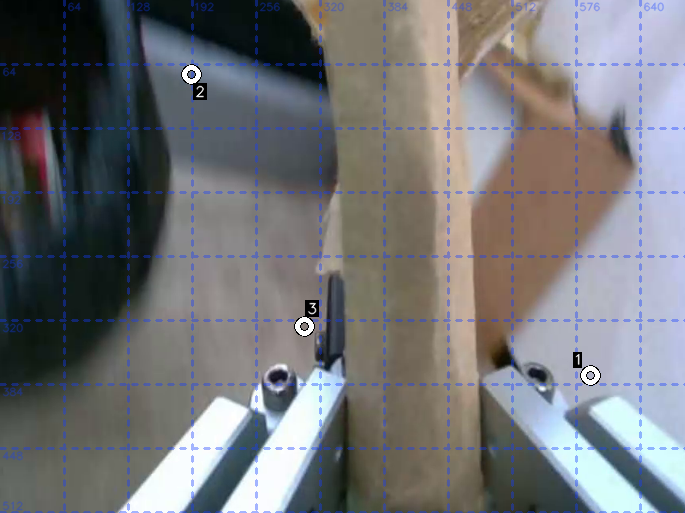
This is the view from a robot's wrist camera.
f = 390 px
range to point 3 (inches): 27.9
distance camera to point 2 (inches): 29.0
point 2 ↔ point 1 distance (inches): 34.3
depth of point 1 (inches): 28.8
